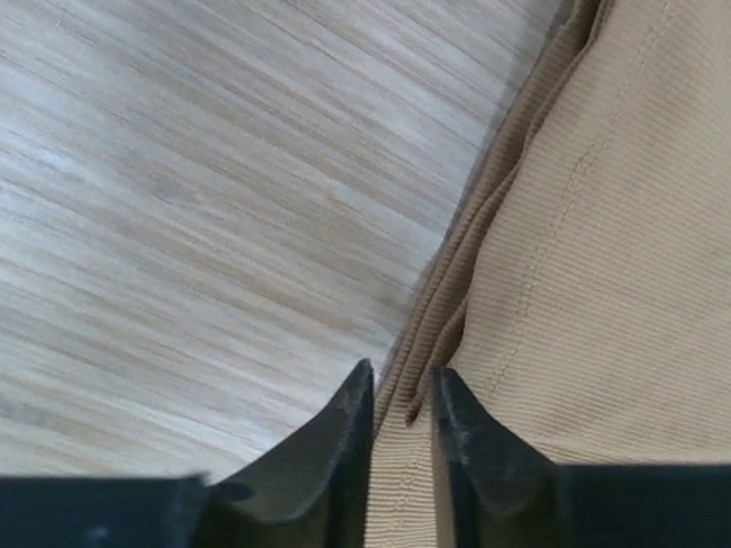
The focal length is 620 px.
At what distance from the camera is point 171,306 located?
15.4cm

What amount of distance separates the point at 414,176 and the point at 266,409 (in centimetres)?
7.3

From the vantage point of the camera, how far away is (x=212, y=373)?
162 millimetres

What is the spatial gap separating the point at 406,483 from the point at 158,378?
76mm

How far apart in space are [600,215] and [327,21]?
0.08m

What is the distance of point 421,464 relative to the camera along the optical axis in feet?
0.59

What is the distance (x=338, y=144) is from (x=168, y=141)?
0.124 feet

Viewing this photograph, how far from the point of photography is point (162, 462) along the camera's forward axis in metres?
0.17

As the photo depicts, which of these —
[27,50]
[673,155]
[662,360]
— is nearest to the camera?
[27,50]

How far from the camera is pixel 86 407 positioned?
16.1 centimetres

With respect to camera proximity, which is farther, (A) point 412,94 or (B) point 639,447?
(B) point 639,447

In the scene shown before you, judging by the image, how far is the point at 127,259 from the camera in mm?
150

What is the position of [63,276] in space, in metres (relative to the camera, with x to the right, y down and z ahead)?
(-0.070, 0.001, 0.149)

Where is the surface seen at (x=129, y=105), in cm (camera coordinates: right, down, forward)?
(-5.1, -3.6, 13.9)

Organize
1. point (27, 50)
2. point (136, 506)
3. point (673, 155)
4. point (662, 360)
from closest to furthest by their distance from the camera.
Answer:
point (136, 506)
point (27, 50)
point (673, 155)
point (662, 360)

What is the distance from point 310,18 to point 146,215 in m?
0.06

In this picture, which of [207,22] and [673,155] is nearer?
[207,22]

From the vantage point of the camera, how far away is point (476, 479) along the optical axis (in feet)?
0.26

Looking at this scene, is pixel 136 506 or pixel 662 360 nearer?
pixel 136 506

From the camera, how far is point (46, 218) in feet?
0.47

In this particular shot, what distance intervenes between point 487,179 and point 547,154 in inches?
0.64

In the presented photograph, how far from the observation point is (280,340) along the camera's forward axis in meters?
0.16

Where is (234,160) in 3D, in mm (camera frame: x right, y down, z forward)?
(-30, -26, 145)
